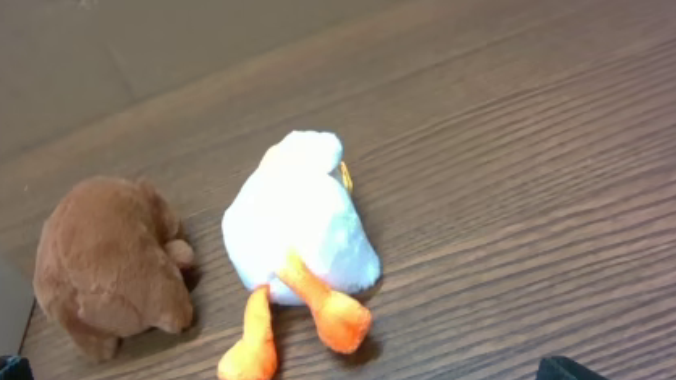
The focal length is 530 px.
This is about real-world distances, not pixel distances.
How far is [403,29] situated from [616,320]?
1.219ft

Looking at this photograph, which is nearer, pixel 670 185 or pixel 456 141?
pixel 670 185

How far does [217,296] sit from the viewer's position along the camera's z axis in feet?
1.076

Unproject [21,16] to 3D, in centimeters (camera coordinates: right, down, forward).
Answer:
(-32.7, -18.0, 50.7)

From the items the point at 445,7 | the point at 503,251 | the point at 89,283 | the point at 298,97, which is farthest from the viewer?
the point at 445,7

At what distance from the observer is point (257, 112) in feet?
1.637

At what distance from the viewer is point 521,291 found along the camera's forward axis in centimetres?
28.1

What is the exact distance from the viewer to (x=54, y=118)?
0.577m

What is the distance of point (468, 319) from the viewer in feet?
0.904

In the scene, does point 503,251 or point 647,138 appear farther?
point 647,138

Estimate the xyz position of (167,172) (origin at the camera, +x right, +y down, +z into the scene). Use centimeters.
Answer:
(-15.4, -1.6, 45.9)

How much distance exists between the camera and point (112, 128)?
21.96 inches

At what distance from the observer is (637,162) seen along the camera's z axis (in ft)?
1.081

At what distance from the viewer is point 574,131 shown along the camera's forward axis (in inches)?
14.31

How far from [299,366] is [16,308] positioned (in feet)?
0.700

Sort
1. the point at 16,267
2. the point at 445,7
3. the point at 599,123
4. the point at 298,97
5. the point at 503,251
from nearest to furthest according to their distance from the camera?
the point at 503,251 < the point at 599,123 < the point at 16,267 < the point at 298,97 < the point at 445,7

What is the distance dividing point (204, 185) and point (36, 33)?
0.279 meters

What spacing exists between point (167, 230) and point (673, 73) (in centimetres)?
35.8

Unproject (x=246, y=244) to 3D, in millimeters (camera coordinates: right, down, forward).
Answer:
(-50, 30, 282)

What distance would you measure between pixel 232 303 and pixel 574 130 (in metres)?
0.250

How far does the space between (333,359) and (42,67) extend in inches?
18.62

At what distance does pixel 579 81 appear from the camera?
40.3 centimetres

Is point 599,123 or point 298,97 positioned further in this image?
point 298,97
